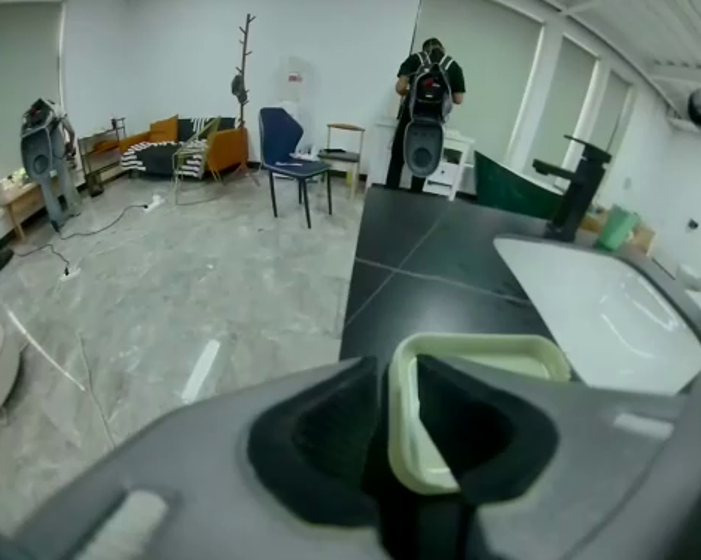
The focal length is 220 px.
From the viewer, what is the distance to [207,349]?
2.961 feet

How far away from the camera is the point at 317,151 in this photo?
2.25 metres

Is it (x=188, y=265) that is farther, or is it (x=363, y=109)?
(x=363, y=109)

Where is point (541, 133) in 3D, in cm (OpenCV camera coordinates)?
(243.8, -187.3, 189.6)

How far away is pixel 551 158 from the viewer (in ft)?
6.79

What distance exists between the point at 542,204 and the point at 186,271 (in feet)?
10.70

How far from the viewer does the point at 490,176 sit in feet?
6.12

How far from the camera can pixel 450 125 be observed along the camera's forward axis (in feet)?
6.94

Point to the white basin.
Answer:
(602, 309)

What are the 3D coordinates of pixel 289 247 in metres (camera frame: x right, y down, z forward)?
(-0.404, -0.204, 1.471)

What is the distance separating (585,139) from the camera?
1659mm

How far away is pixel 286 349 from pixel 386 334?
871mm

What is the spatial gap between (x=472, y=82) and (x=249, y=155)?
2878mm

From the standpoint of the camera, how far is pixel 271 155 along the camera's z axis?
1.46 m

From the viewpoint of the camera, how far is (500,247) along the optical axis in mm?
269

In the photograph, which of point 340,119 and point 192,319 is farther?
point 340,119

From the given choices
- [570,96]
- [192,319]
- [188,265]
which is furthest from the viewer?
[570,96]

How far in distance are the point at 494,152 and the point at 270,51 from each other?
2991mm
